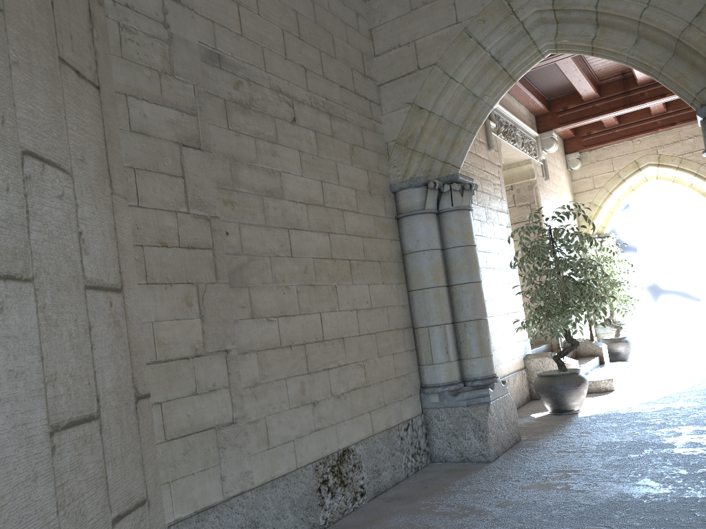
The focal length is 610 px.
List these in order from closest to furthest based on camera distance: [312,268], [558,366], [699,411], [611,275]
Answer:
[312,268], [699,411], [558,366], [611,275]

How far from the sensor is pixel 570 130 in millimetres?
8402

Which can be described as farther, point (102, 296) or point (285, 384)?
point (285, 384)

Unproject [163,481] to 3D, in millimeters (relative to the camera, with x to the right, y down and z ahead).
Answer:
(-639, 636, 2055)

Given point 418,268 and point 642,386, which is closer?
point 418,268

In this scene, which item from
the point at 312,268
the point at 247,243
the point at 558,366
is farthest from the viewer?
the point at 558,366

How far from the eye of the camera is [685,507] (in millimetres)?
2395

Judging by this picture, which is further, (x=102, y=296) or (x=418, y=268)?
(x=418, y=268)

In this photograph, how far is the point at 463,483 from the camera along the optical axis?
3.16 m

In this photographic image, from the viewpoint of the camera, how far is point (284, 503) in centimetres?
253

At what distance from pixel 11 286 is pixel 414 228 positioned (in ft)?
8.72

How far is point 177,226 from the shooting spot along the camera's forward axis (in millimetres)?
2282

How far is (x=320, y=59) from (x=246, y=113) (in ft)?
2.73

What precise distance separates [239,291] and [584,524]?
1641 mm

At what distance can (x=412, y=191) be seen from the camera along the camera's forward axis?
148 inches

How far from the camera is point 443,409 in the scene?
367 cm

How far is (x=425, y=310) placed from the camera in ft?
12.2

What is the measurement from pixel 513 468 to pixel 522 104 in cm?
496

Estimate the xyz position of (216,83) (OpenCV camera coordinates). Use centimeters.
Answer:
(-58, -89, 259)

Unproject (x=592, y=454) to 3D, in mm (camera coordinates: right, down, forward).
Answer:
(1326, 897, 3380)

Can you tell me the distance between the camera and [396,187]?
3805 millimetres

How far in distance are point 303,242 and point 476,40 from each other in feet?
5.45

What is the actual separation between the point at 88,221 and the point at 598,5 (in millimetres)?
2809
